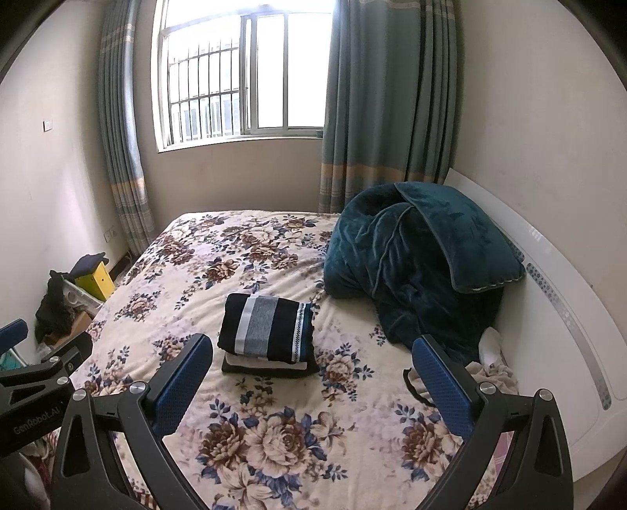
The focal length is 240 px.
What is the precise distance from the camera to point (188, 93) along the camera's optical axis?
4.601 feet

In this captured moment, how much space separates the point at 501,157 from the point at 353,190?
0.971m

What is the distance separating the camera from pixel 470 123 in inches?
40.73

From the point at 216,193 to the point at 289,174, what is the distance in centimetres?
59.4

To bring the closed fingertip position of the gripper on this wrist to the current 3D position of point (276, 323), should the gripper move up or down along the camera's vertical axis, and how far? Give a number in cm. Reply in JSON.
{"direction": "down", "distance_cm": 13.0}

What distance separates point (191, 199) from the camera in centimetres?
174.8

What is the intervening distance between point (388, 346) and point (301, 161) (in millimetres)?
1295

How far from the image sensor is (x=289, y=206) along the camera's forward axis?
1.747 metres

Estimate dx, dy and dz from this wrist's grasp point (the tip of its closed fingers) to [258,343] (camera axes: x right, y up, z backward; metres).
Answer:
(-0.144, -0.176, -0.506)

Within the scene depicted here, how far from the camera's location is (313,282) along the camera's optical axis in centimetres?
102.1

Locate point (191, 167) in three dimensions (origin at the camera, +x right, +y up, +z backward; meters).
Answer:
(-0.917, 0.760, -1.596)

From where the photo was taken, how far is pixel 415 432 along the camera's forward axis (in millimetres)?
525

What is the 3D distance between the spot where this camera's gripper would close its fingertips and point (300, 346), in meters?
0.553

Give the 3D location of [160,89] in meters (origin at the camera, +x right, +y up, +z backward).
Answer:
(-1.197, 1.406, -1.253)

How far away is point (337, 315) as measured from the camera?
0.894 m

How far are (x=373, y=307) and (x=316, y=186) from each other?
1043 millimetres

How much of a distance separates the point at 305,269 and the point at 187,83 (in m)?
1.805

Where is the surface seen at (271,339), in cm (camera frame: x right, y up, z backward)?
(-10.7, -20.4, -64.8)

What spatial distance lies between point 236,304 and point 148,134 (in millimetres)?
1735

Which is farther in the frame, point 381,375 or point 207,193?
point 207,193

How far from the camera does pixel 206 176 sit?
64.36 inches

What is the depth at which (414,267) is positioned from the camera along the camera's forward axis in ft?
2.781

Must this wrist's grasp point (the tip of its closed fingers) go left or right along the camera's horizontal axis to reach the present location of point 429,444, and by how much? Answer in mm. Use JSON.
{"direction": "right", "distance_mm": 340}

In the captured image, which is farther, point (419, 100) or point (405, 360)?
point (419, 100)

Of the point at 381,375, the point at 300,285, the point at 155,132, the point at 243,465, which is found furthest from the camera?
the point at 155,132

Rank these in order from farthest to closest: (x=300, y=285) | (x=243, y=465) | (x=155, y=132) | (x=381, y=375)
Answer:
(x=155, y=132) > (x=300, y=285) > (x=381, y=375) > (x=243, y=465)

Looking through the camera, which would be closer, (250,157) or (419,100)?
(419,100)
